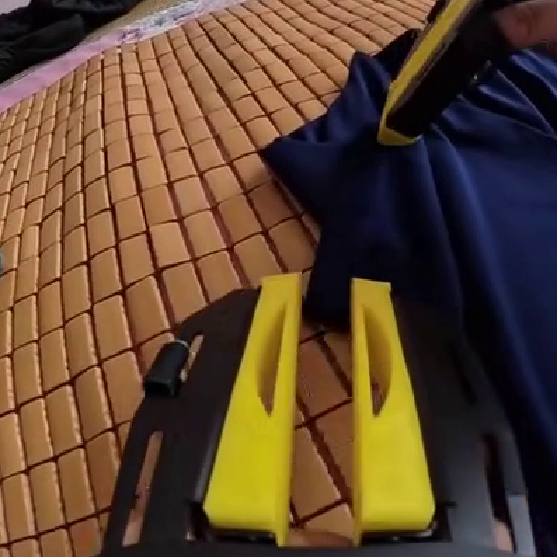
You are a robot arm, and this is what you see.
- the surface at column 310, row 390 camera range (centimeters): 19.0
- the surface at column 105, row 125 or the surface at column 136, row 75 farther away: surface at column 136, row 75
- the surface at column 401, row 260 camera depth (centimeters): 20.8
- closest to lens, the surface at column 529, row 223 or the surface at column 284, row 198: surface at column 529, row 223
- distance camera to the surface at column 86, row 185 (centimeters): 31.3
